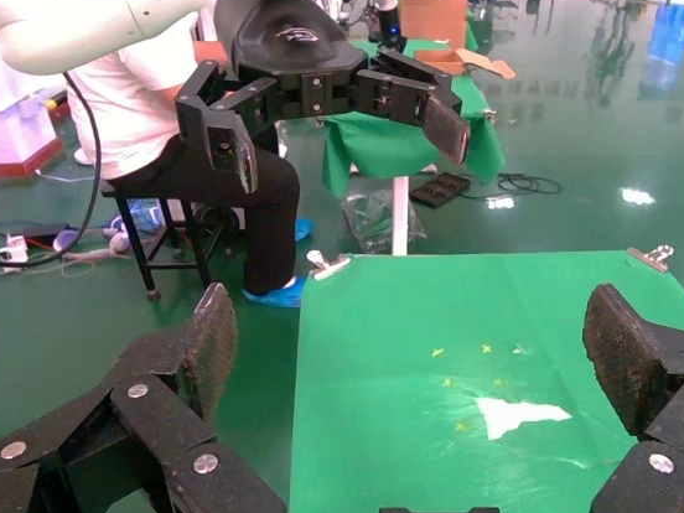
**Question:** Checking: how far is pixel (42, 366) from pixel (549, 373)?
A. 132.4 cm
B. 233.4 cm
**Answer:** A. 132.4 cm

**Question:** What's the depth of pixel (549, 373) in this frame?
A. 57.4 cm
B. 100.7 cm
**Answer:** A. 57.4 cm

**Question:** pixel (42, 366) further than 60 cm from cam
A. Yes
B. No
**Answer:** A. Yes

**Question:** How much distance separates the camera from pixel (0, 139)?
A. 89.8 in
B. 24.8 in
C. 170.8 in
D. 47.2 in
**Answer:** A. 89.8 in

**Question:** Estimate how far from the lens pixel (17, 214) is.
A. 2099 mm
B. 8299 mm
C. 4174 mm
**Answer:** A. 2099 mm

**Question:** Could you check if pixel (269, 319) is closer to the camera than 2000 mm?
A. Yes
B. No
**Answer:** A. Yes

